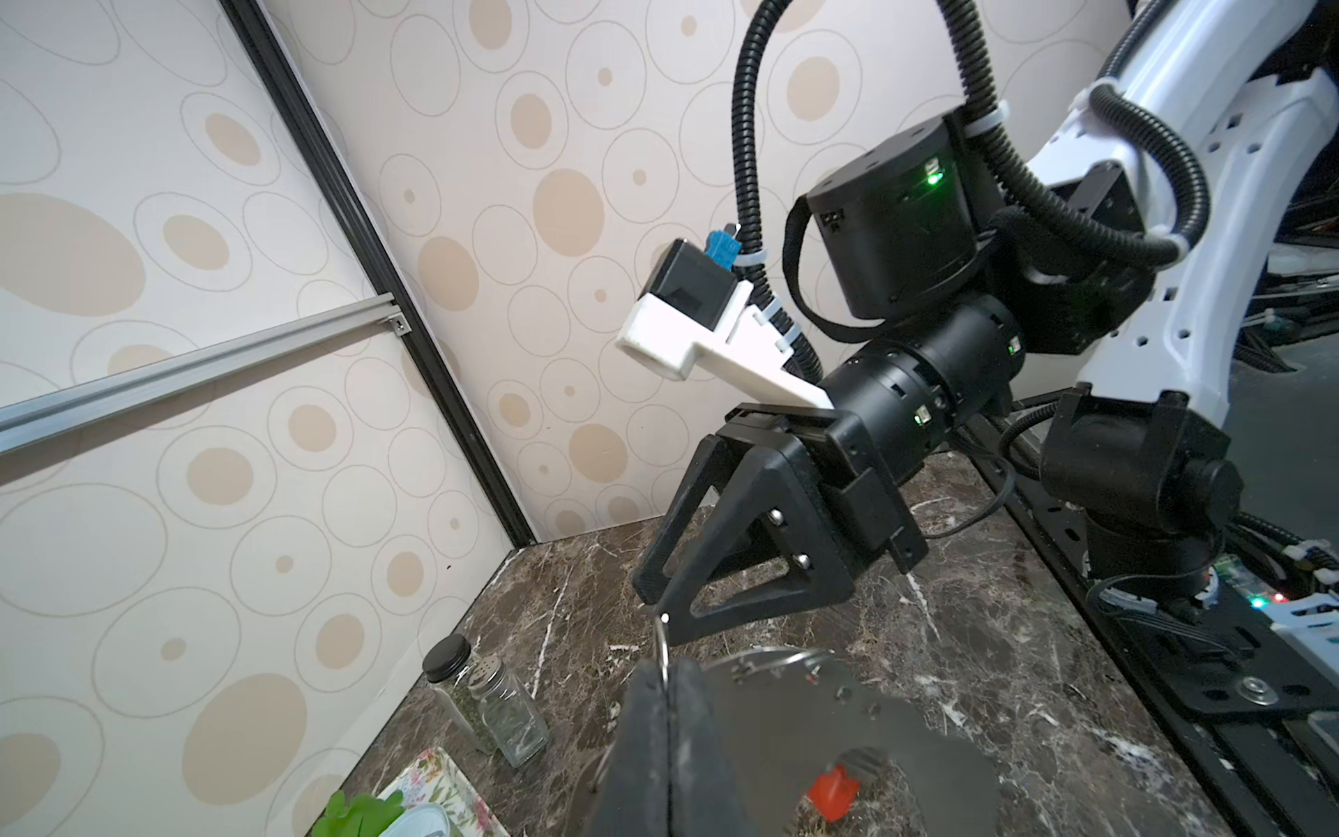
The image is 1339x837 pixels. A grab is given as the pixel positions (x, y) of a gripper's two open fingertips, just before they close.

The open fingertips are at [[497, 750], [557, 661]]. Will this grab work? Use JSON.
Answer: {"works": false, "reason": "misses"}

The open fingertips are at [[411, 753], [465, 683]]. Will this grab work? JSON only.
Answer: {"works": false, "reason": "finger_hits_object"}

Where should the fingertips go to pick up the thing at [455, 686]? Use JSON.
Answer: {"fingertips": [[422, 716], [498, 653]]}

